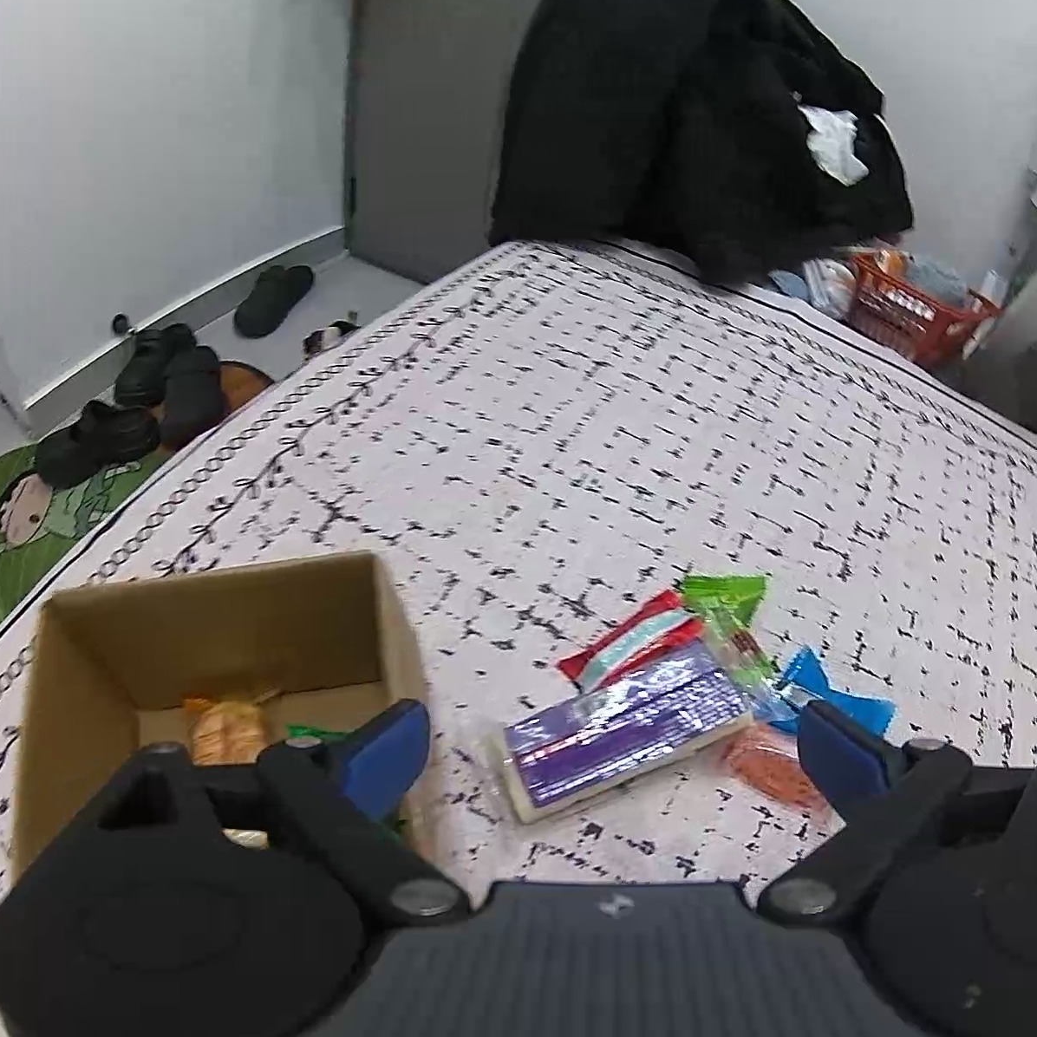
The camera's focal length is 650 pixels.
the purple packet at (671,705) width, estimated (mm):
41
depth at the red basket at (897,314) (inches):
23.1
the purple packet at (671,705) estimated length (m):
0.109
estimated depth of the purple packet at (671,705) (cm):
27.7
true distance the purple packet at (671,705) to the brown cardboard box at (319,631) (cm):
15.3
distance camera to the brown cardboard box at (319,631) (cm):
24.4
